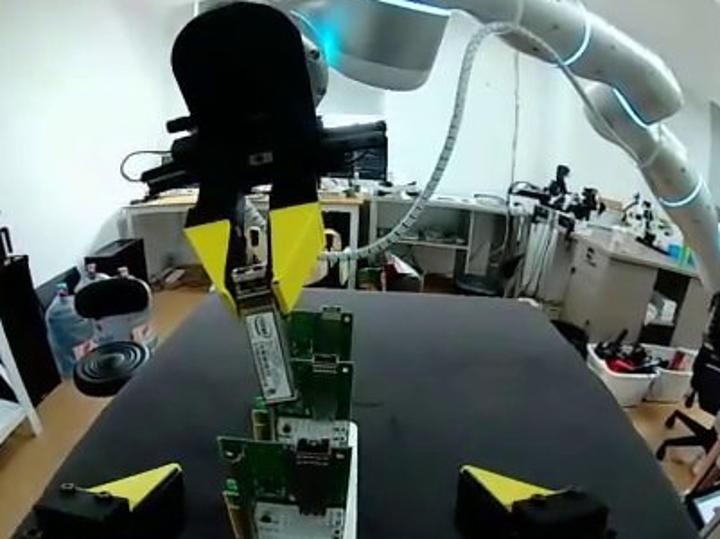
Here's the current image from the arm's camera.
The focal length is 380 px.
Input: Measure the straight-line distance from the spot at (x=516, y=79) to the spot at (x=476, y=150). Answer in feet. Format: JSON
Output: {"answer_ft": 2.5}
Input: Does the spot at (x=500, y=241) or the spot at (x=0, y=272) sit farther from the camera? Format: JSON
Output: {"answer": "spot at (x=500, y=241)"}
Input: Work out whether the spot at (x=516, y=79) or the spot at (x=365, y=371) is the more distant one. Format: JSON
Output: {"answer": "spot at (x=516, y=79)"}
